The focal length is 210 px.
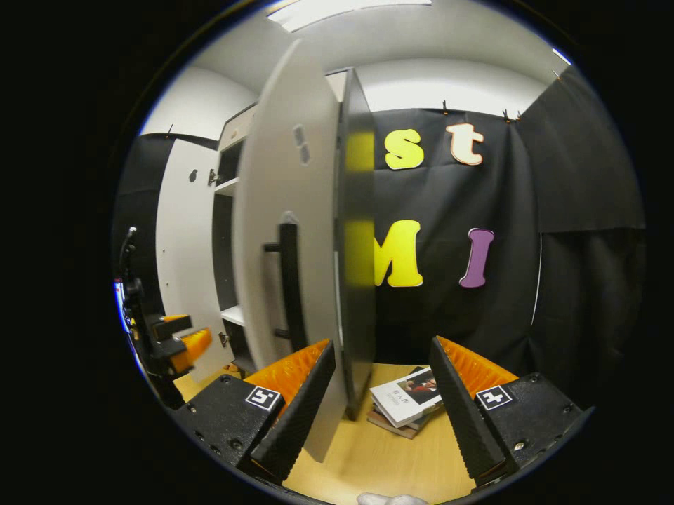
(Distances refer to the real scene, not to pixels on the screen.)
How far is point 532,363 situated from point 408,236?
3.272 feet

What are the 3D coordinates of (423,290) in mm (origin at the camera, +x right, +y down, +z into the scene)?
(374, 184, 862)

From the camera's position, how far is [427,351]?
0.863 meters

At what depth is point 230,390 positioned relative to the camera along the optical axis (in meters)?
0.067

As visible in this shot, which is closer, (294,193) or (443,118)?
(294,193)

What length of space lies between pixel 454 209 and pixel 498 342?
781 mm

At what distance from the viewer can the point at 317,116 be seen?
29.6cm

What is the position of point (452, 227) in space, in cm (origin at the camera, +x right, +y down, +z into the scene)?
(48.6, -13.1, 81.0)

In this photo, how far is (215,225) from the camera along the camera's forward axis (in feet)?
2.224

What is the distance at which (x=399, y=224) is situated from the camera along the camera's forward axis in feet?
2.901

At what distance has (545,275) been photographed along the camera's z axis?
1.943 feet

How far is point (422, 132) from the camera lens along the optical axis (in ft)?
2.692

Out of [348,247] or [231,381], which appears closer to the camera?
[231,381]

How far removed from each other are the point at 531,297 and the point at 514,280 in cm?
15.6

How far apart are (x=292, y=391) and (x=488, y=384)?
99 mm

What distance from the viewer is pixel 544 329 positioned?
0.531 meters

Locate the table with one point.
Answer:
(384, 456)

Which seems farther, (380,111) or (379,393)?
(380,111)
